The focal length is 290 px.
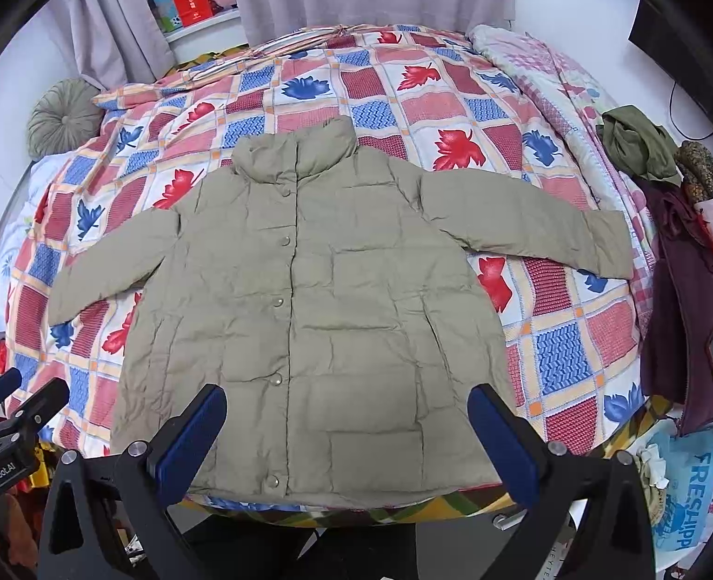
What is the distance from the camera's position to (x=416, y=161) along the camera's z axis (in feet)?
1.68

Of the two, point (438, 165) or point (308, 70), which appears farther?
point (308, 70)

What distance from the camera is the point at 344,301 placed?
1.229 ft

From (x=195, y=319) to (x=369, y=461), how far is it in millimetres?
303

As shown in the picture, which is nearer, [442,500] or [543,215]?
[442,500]

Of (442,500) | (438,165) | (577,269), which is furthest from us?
(438,165)

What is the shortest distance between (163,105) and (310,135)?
1.896 ft

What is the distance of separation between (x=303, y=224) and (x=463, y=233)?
0.24 m

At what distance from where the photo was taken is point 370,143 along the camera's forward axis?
530mm

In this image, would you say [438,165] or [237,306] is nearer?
[237,306]

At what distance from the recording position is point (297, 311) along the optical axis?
37.3 cm

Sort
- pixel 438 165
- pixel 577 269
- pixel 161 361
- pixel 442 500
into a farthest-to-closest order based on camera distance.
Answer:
pixel 438 165 > pixel 577 269 > pixel 161 361 > pixel 442 500

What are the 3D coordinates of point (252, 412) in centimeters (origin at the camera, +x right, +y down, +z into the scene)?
(-12.4, 14.4, 30.4)

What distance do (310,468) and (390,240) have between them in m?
0.32

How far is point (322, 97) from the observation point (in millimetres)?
584

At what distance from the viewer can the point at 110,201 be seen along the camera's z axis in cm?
50.1

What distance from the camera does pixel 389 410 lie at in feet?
1.00

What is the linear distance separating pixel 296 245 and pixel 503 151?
1.468ft

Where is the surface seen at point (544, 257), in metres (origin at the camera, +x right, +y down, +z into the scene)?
(0.294, -0.055, 0.378)

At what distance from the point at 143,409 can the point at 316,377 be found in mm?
283

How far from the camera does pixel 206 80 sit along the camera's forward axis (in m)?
0.63

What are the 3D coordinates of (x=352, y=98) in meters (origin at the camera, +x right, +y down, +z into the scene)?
(-0.005, -0.461, 0.581)

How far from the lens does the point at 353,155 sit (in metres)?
0.47
